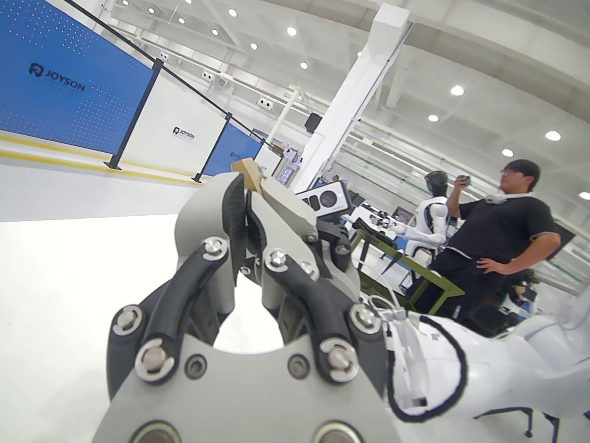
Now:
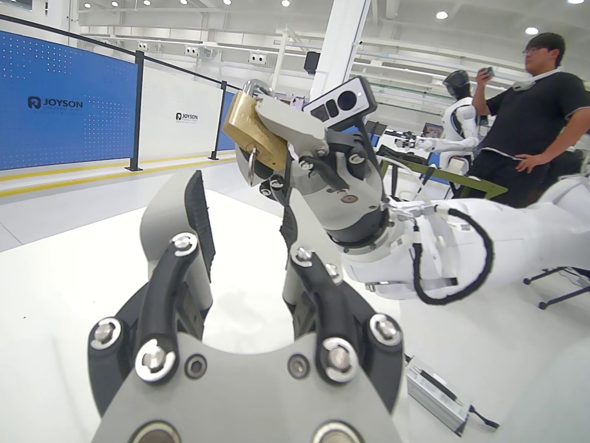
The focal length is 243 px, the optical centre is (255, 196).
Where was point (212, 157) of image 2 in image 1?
[195, 179]
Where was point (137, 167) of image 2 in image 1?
[117, 166]
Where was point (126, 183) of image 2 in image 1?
[100, 178]
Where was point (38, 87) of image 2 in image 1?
[46, 57]
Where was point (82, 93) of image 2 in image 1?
[88, 78]
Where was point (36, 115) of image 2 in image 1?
[33, 82]
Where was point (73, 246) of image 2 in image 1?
[14, 240]
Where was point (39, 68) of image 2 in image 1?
[54, 40]
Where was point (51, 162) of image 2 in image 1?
[29, 132]
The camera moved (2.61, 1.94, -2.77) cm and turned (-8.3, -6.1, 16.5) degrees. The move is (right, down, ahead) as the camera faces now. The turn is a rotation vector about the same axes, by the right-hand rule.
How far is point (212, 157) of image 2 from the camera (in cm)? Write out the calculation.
In image 1: (195, 179)
Lens distortion: small
Corrected for the turn = (195, 179) rotated by (8.3, 6.1, -16.5) degrees = (213, 158)
Disparity in x = 213 - 212 = 1 px, too small to triangulate
Estimated depth ≈ 380.2 cm
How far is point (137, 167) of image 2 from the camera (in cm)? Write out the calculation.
In image 1: (117, 166)
Lens distortion: small
Corrected for the turn = (117, 166) rotated by (8.3, 6.1, -16.5) degrees = (140, 168)
Disparity in x = 140 - 137 = 3 px, too small to triangulate
Estimated depth ≈ 262.4 cm
